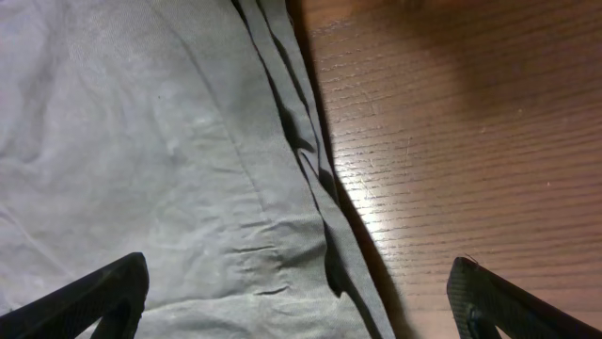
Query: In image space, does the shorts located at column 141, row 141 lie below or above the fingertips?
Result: above
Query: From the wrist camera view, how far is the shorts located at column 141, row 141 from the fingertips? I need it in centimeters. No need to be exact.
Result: 13
